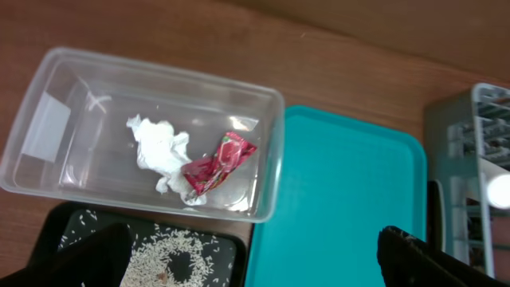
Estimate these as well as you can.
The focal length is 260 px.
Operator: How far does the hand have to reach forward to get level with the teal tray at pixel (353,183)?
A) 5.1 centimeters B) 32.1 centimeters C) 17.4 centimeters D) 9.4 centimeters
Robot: B
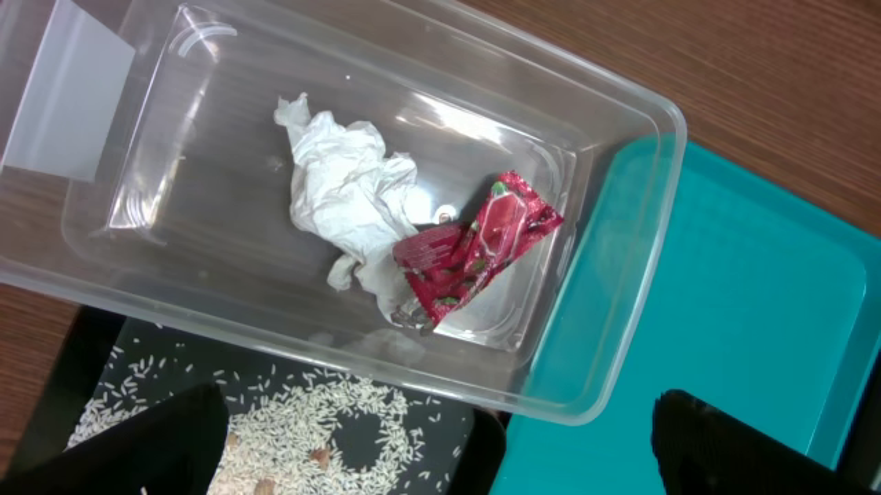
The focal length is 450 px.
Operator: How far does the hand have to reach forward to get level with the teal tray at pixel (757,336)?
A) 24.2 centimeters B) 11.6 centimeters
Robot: A
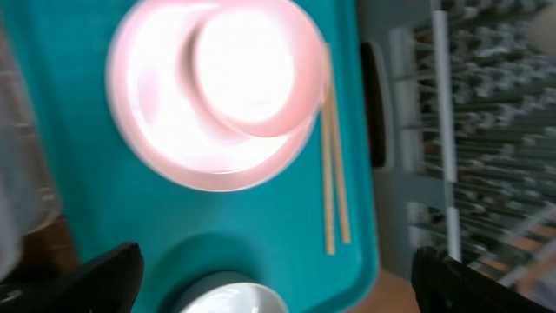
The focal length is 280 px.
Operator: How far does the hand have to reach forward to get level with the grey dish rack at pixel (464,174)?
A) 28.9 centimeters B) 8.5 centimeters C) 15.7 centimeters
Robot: A
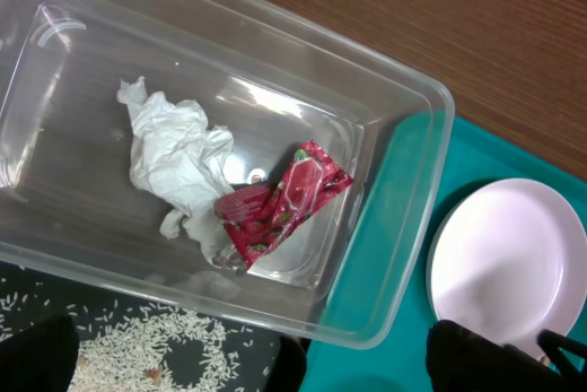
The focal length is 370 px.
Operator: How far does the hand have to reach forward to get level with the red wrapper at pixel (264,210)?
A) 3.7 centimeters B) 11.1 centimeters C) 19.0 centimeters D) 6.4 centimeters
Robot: C
